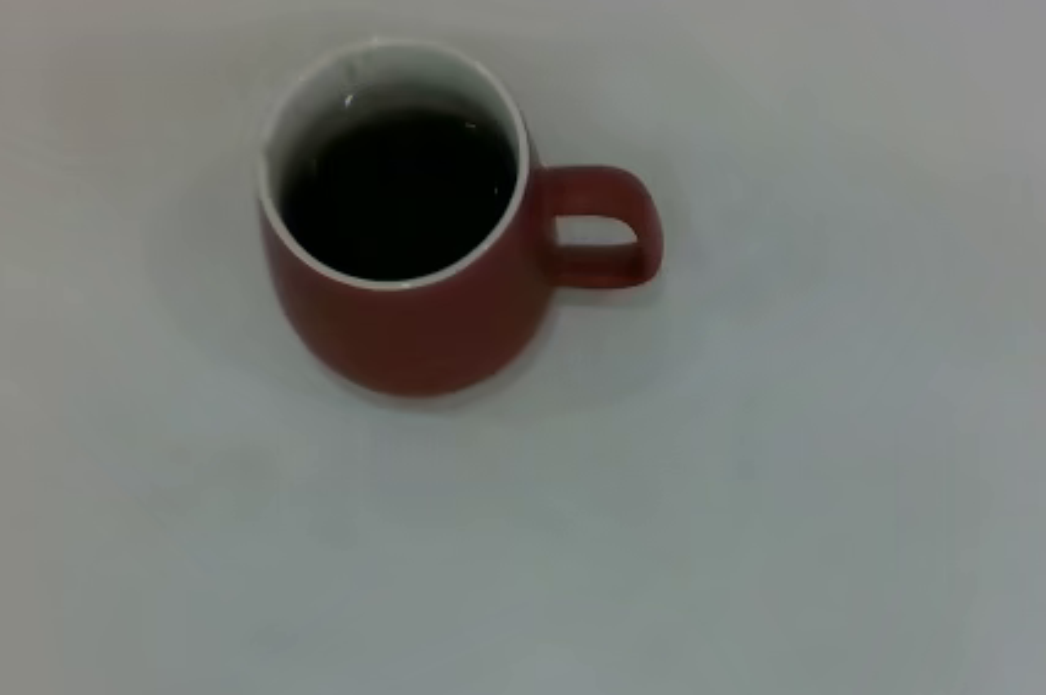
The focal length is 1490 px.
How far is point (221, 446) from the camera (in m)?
0.512
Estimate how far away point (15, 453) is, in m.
0.513
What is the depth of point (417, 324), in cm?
44.8
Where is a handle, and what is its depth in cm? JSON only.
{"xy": [613, 194], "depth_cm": 45.9}
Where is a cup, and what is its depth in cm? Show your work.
Position in the image: (439, 331)
Edge pixels: (344, 50), (523, 346)
Span in pixels = √((523 − 344)² + (346 − 50)²) = 346 px
Actual span ≈ 10.6 cm
Distance = focal length × actual span / span in pixels = 1490 × 10.6 / 346 = 45.6 cm
